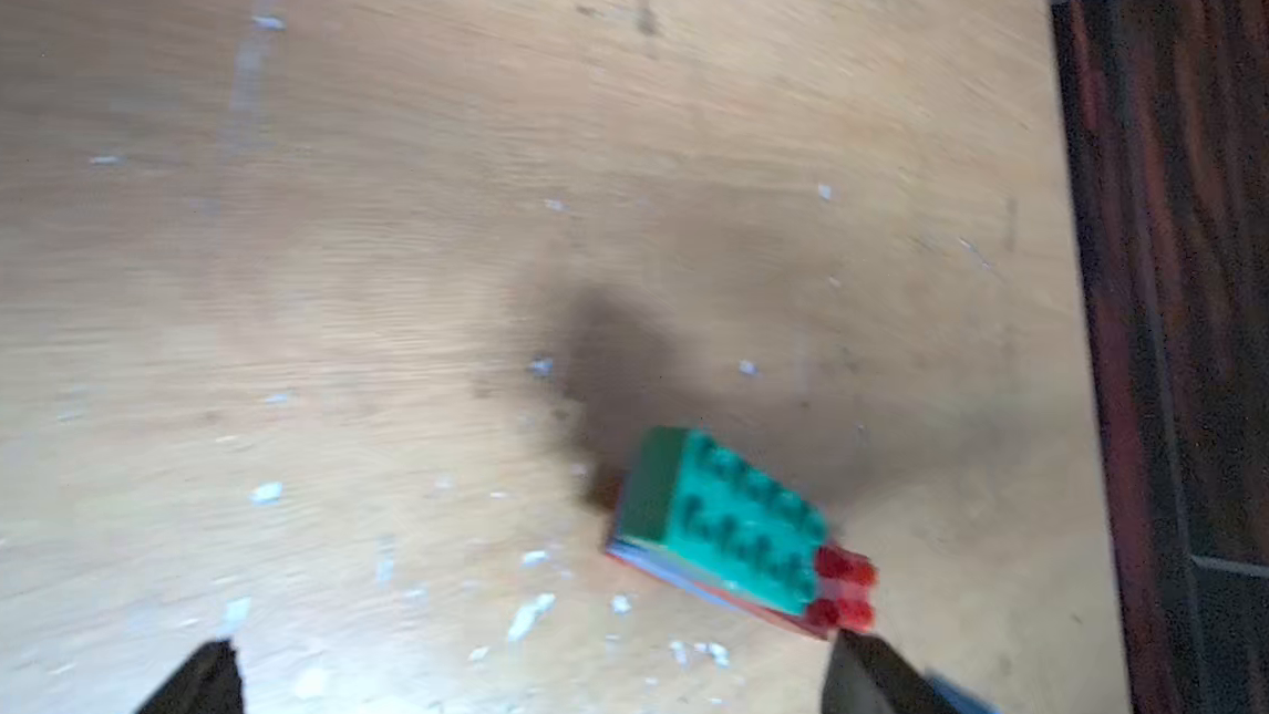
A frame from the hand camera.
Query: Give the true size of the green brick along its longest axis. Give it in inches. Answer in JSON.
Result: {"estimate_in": 2.5}
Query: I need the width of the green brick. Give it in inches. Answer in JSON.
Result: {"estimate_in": 1.4}
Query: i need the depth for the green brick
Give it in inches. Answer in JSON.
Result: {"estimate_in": 8.2}
